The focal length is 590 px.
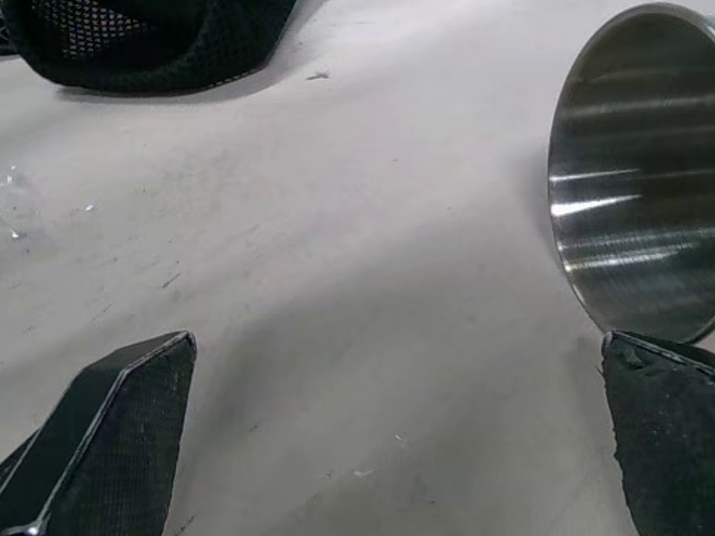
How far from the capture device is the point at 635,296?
4.81 inches

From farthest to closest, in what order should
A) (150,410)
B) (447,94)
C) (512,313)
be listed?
1. (447,94)
2. (512,313)
3. (150,410)

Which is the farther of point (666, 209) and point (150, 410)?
point (666, 209)

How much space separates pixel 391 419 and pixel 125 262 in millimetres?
80

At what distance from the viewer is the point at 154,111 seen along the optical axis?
0.669 feet

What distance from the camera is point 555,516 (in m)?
0.091

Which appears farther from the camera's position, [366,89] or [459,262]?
[366,89]

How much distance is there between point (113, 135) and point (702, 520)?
18.9 centimetres

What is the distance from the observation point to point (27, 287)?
0.458 feet

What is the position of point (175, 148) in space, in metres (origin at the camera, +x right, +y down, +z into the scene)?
(-0.058, -0.038, 0.183)

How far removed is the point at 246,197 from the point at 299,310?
0.157ft

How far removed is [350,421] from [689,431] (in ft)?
0.178

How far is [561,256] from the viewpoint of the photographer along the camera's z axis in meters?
0.133

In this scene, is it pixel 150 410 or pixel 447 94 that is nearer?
pixel 150 410

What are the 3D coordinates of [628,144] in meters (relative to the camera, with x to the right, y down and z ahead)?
(0.057, -0.026, 0.126)

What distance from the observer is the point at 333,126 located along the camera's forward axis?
18.5 cm

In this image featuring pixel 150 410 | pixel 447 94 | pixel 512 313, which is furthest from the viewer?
pixel 447 94

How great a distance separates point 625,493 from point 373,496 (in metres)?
0.040

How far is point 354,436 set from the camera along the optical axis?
104 mm

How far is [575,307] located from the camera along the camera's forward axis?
12.3 centimetres

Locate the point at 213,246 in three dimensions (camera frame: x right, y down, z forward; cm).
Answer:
(-3.6, -0.5, 14.6)

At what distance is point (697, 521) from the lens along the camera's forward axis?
7.1cm

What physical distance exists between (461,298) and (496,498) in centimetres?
4.5
